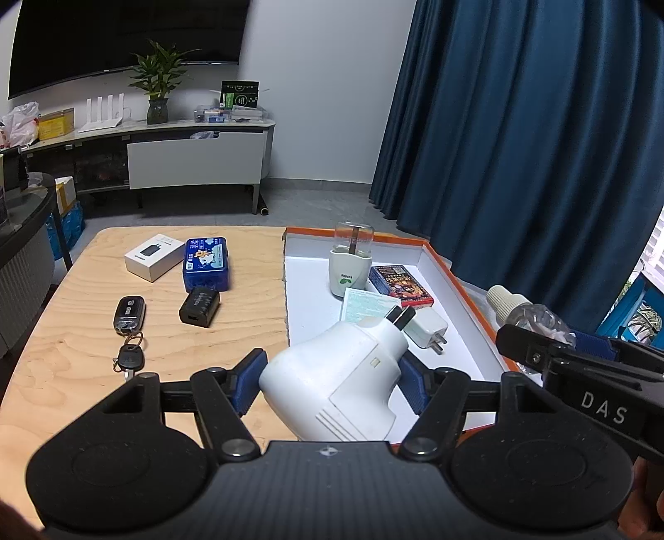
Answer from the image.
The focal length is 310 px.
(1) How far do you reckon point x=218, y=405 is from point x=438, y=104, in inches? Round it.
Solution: about 59 inches
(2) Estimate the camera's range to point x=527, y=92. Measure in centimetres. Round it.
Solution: about 78 centimetres
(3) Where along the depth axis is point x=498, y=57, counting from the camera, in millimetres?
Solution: about 858 millimetres
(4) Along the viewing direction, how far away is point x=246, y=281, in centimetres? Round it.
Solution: about 40 centimetres
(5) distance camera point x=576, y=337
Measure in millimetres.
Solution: about 146 millimetres
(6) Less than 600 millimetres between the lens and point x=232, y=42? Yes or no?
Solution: no
